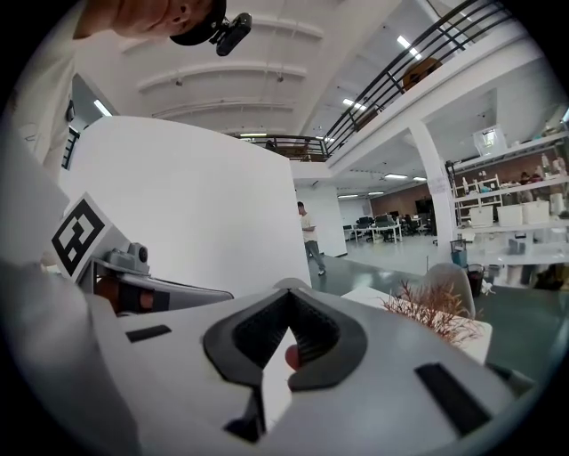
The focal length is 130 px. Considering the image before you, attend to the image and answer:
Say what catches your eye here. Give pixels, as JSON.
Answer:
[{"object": "person", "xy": [308, 236]}]

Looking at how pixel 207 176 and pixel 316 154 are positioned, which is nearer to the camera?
pixel 207 176

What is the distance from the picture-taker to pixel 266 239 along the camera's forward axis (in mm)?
1334

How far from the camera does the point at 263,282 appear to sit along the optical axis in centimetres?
126.4

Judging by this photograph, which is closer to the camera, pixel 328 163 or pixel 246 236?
pixel 246 236

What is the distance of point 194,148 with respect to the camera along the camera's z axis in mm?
1189

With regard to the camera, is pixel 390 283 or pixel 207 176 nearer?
pixel 207 176

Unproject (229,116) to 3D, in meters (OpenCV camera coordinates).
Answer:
(-2.419, -4.622, 4.584)

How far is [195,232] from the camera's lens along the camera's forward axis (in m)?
1.087

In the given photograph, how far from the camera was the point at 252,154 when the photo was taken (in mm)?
1422

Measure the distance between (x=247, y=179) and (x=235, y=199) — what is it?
0.263 m

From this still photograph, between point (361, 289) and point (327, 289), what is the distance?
5.571 feet

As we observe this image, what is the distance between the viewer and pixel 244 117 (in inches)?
189.50

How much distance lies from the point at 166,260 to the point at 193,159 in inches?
40.45

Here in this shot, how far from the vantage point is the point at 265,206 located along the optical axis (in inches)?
54.27

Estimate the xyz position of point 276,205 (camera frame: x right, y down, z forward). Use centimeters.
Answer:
(-10.1, -20.5, 142.8)

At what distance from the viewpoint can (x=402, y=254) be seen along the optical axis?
3.091 meters

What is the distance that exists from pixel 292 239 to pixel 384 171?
449.0cm
